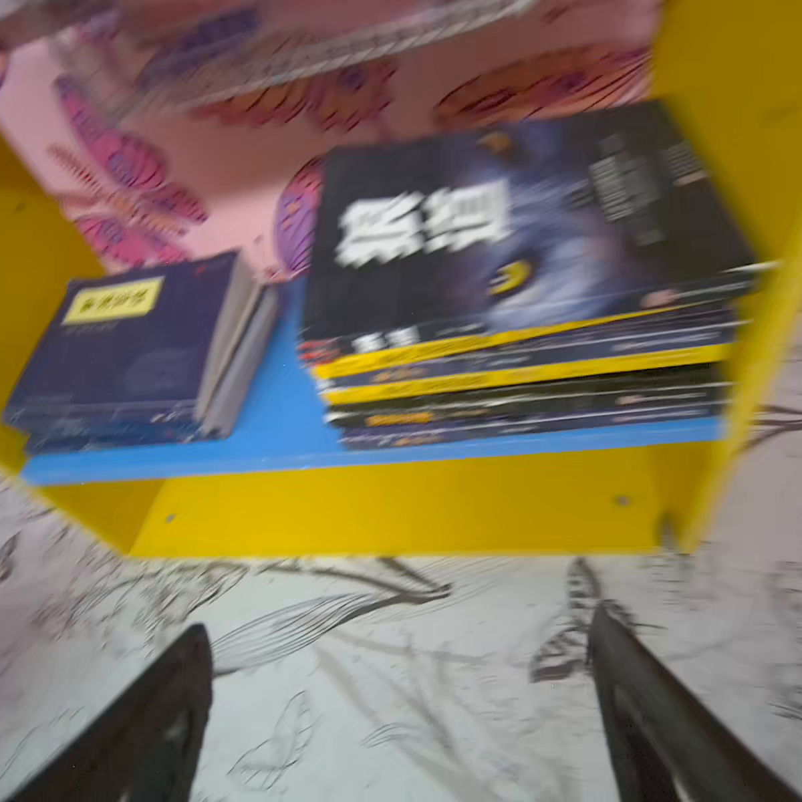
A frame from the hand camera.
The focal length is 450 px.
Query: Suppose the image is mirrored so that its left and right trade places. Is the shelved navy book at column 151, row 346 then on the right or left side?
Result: right
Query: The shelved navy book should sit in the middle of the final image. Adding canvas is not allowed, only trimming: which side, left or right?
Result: right
